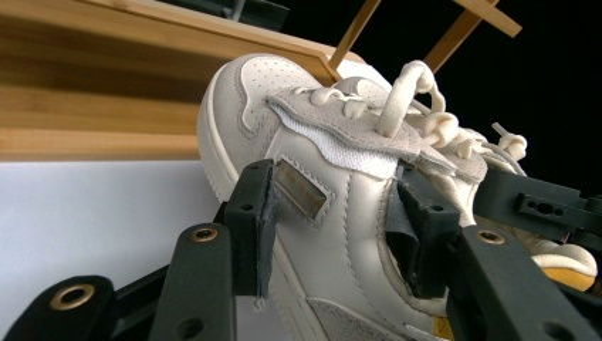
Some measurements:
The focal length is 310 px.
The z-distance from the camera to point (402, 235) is 3.1 in.
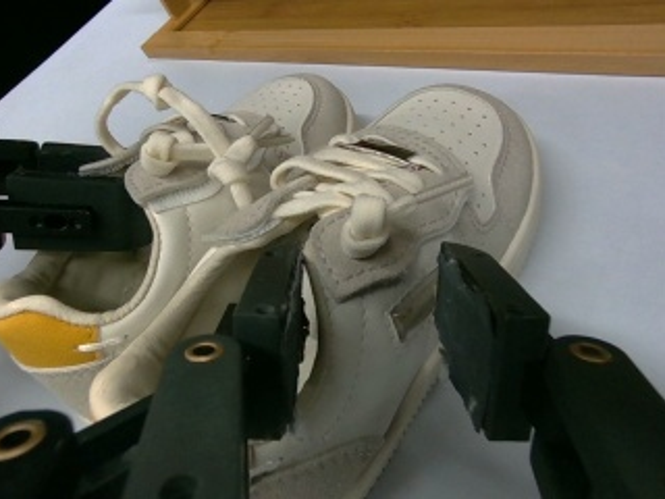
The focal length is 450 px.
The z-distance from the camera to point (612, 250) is 5.7 in.
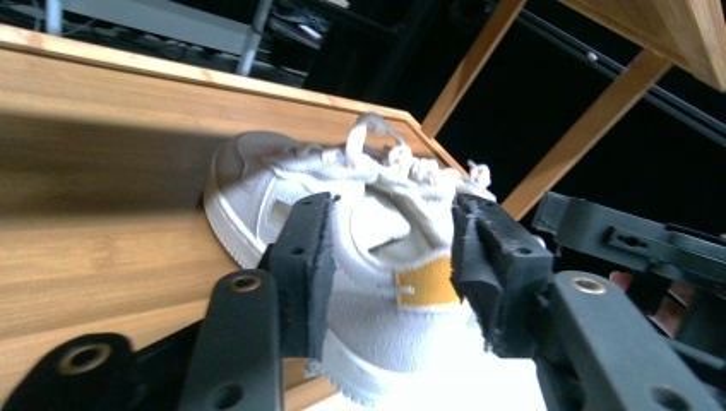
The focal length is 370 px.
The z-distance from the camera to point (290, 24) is 74.9 in.
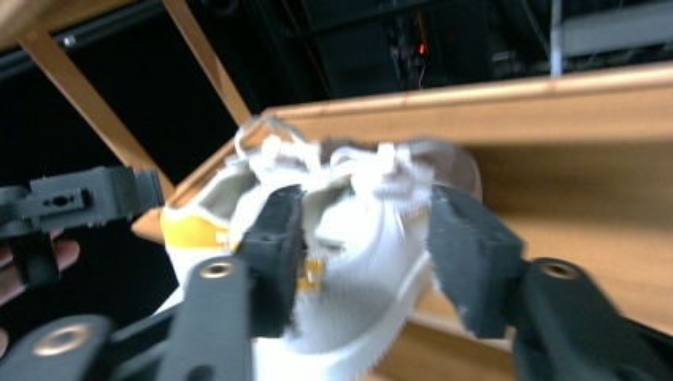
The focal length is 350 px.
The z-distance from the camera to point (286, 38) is 60.8 in.
